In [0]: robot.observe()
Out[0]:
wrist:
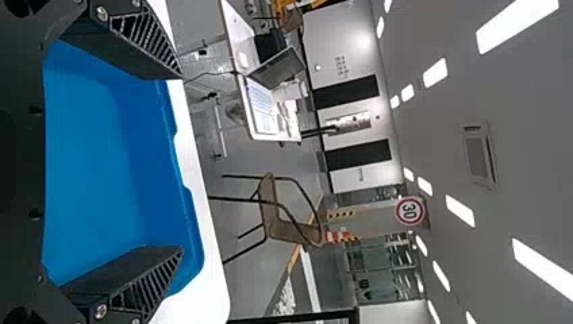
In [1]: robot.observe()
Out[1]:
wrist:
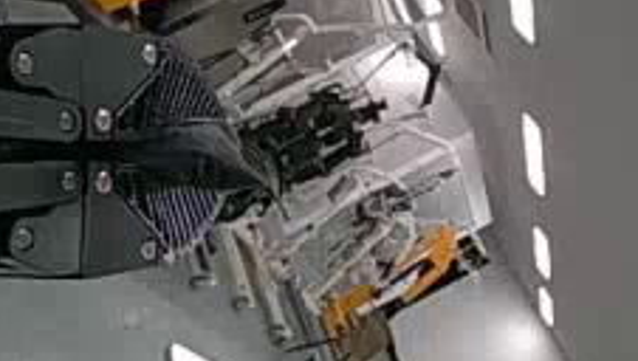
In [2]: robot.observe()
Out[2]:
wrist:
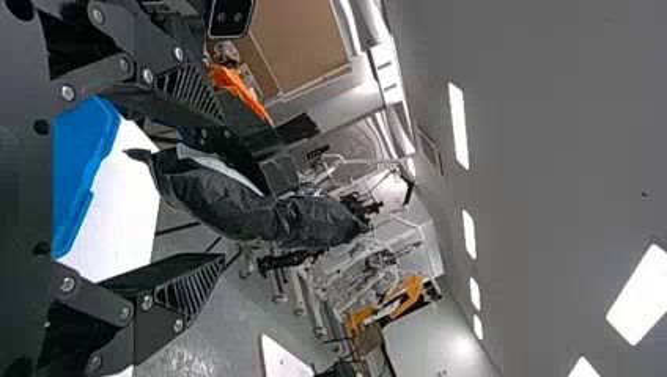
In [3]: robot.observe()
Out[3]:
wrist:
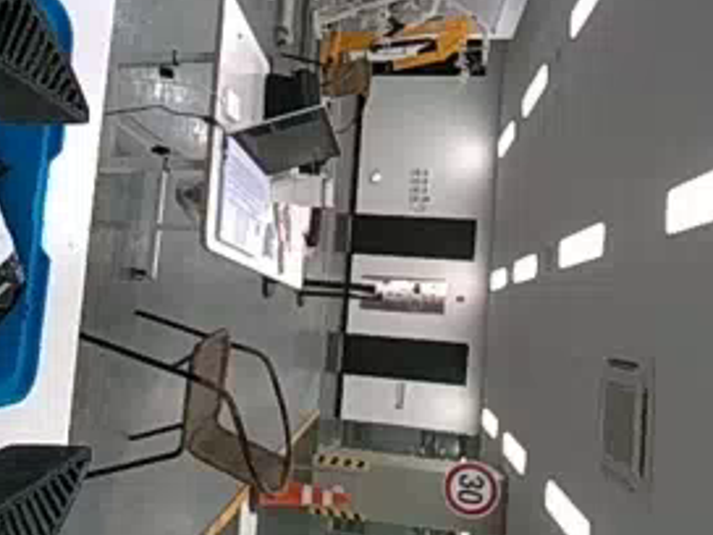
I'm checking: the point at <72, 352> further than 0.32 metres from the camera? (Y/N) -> Y
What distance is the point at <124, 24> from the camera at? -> Depth: 2.17 metres.
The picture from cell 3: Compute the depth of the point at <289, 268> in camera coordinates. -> Looks like 2.06 metres.
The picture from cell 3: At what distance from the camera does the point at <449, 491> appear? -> 4.75 metres.
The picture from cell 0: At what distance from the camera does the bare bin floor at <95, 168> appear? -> Roughly 0.38 metres.
